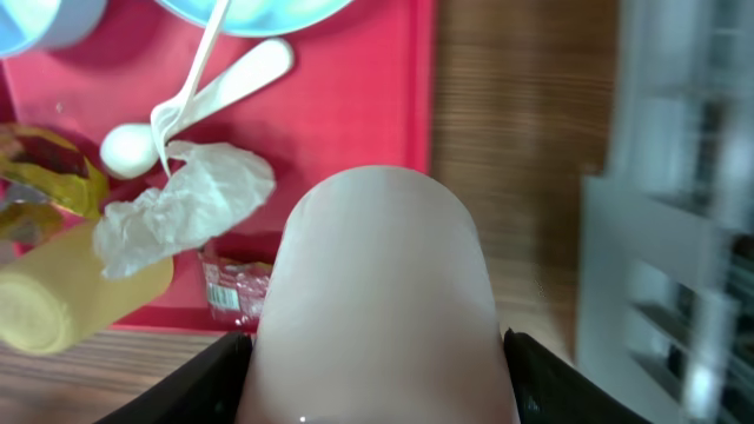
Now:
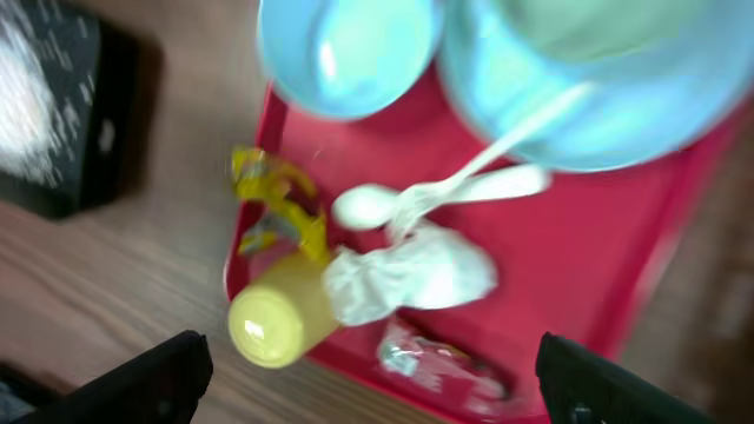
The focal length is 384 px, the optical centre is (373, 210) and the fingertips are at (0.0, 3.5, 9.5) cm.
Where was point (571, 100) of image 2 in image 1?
out of view
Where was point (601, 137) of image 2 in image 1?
out of view
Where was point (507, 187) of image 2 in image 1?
[254, 75]
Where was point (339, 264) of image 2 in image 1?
[107, 218]
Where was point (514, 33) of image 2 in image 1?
out of view
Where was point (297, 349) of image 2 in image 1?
[64, 323]
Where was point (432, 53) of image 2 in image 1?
out of view
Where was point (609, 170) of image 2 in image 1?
[337, 11]
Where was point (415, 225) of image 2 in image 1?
[169, 150]
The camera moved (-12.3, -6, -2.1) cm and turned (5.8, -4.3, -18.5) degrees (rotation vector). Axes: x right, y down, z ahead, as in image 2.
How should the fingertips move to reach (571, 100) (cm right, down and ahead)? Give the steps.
Same point in image 1: out of view, so can't triangulate
Depth ≈ 23.1 cm
Right of the camera ≈ 12.1 cm
Down from the camera ≈ -6.7 cm
From the fingertips = (right, down, depth) − fingertips = (12.1, -6.7, 23.1) − (0.0, 3.5, 9.5) = (12.1, -10.2, 13.6) cm
Between the fingers? no
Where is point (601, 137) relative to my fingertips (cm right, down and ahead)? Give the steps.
Same point in image 1: out of view, so can't triangulate
Depth ≈ 25.3 cm
Right of the camera ≈ 15.2 cm
Down from the camera ≈ -4.9 cm
From the fingertips = (right, down, depth) − fingertips = (15.2, -4.9, 25.3) − (0.0, 3.5, 9.5) = (15.2, -8.4, 15.8) cm
Between the fingers? no
